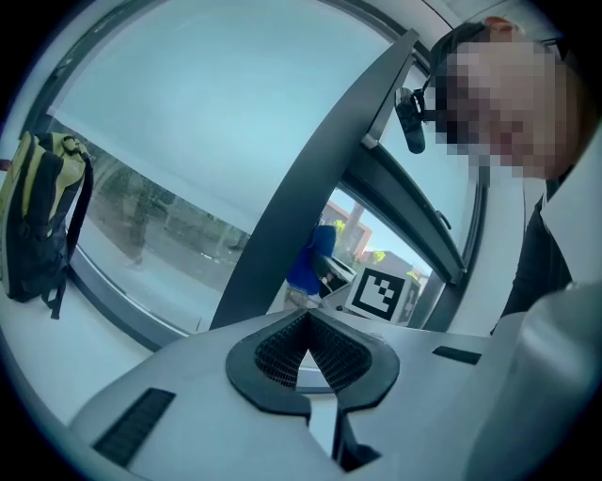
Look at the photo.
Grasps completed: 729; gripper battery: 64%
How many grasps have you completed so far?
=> I have completed 729 grasps so far.
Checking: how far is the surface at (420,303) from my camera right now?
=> 24.9 in.
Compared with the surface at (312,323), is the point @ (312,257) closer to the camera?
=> No.
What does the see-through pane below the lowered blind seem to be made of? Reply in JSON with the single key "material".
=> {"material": "glass"}
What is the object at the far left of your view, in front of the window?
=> It is a backpack.
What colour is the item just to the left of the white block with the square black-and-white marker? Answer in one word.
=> Blue
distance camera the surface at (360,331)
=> 2.8 in.
